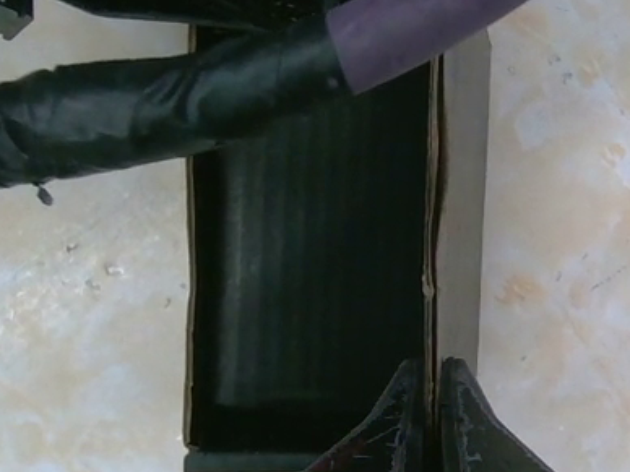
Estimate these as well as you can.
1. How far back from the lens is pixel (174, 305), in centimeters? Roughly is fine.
22
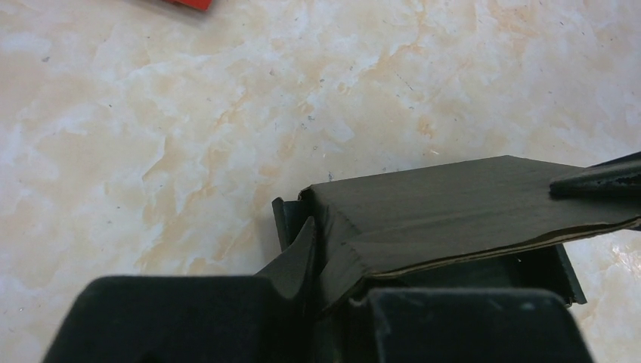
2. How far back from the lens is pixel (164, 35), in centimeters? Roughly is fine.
20
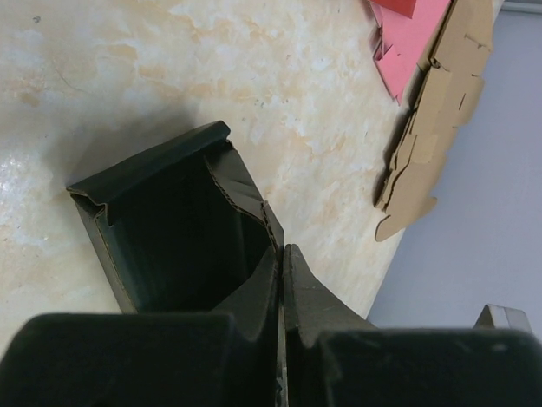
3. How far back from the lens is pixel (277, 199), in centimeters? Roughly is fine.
32
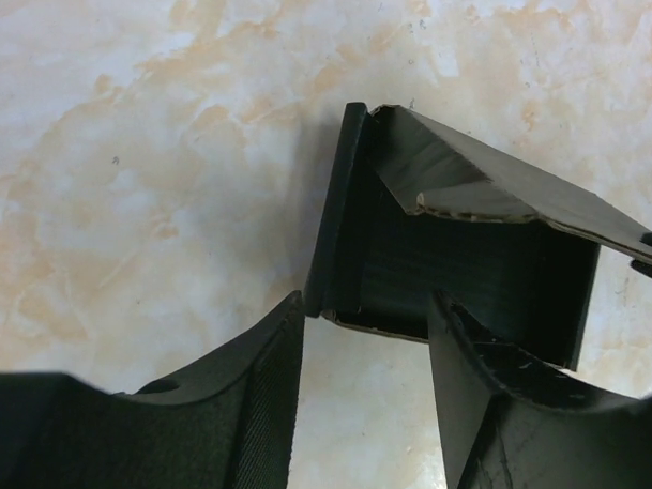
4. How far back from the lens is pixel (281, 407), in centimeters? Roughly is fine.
9
